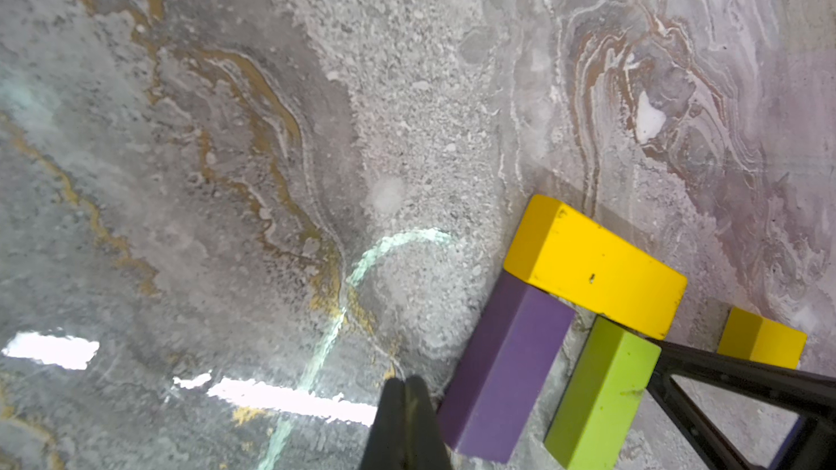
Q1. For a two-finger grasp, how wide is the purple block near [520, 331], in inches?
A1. About 1.2 inches, judging by the image.

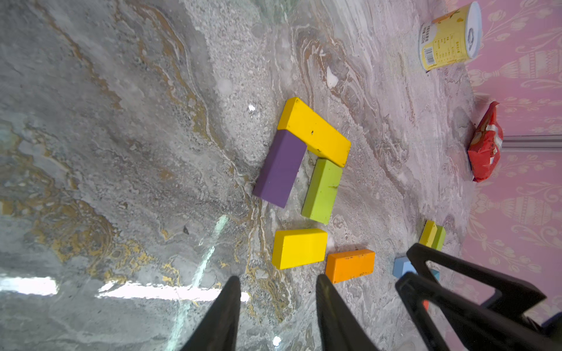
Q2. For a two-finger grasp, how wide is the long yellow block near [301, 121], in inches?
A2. About 1.3 inches, judging by the image.

